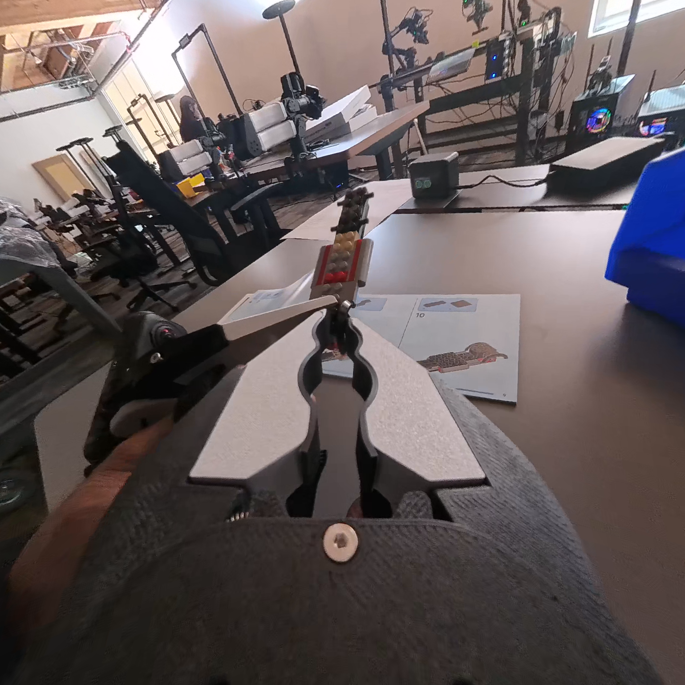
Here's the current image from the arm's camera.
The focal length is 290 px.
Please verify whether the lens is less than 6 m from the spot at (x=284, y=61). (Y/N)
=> Y
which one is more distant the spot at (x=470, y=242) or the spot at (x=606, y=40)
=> the spot at (x=606, y=40)
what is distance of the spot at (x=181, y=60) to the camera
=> around 3.92 m
